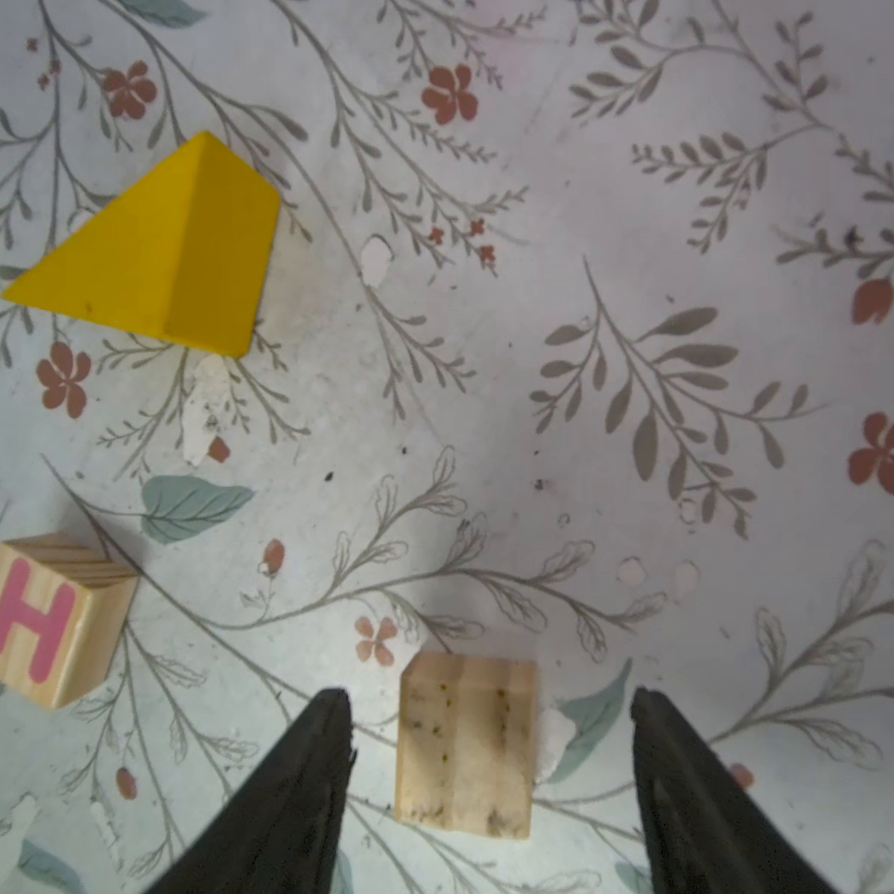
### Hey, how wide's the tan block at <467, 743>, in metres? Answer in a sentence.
To fit around the tan block at <467, 743>, the fingers should spread 0.031m.

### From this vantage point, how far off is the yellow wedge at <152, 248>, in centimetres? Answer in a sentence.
The distance from the camera to the yellow wedge at <152, 248> is 10.2cm.

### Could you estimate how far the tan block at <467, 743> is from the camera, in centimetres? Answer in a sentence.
Measured from the camera, the tan block at <467, 743> is 10.7cm away.

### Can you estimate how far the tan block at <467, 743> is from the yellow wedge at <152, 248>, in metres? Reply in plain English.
Straight-line distance, the yellow wedge at <152, 248> to the tan block at <467, 743>: 0.117m.

